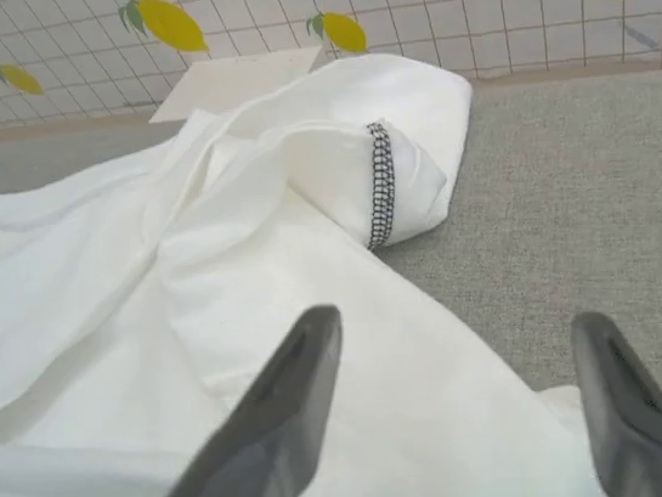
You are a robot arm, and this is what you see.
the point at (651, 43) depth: 70.0 cm
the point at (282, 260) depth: 20.1 cm
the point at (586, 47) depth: 73.5 cm
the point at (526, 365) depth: 17.5 cm
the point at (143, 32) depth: 94.8 cm
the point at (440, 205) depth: 22.6 cm
